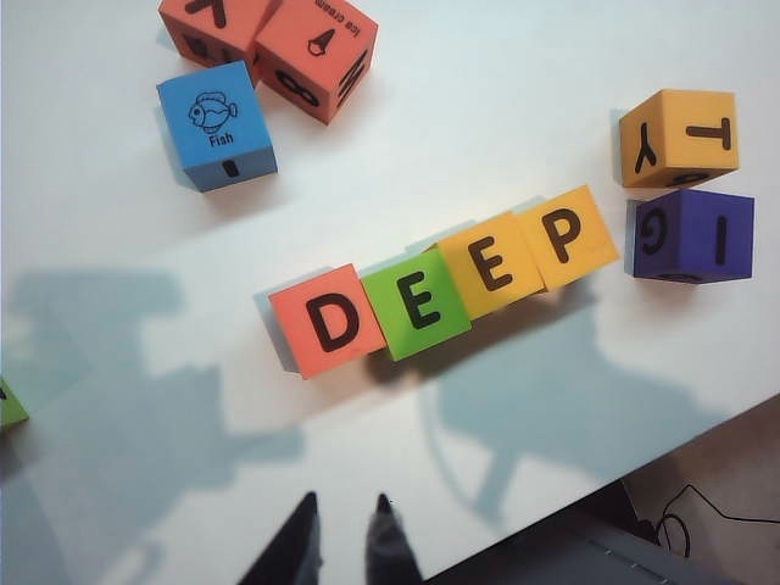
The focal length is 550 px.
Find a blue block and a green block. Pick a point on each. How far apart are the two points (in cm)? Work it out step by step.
Blue block: pixel (212, 112), depth ~ 30.3 cm
Green block: pixel (412, 295), depth ~ 31.4 cm
Gap in the image plane ~ 14.8 cm
Depth gap = 31.4 - 30.3 = 1.1 cm
Straight-line distance = sqrt(gap in the image plane**2 + depth gap**2) = sqrt(14.8**2 + 1.1**2) = 14.8 cm
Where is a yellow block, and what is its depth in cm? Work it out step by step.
Pixel: (564, 230)
Opposite edges: (551, 200), (584, 274)
Size in the image = sqrt((584 - 551)**2 + (274 - 200)**2) = 81 px
Real size ~ 4.8 cm
Distance = focal length * real size / size in the image = 550 * 4.8 / 81 = 32.6 cm
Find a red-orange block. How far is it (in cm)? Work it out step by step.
Pixel: (326, 317)
Opposite edges: (286, 337), (370, 303)
Size in the image = sqrt((370 - 286)**2 + (337 - 303)**2) = 91 px
Real size ~ 4.9 cm
Distance = focal length * real size / size in the image = 550 * 4.9 / 91 = 29.6 cm
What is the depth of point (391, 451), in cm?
35.5
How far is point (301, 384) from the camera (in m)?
0.349
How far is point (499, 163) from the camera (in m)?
0.380
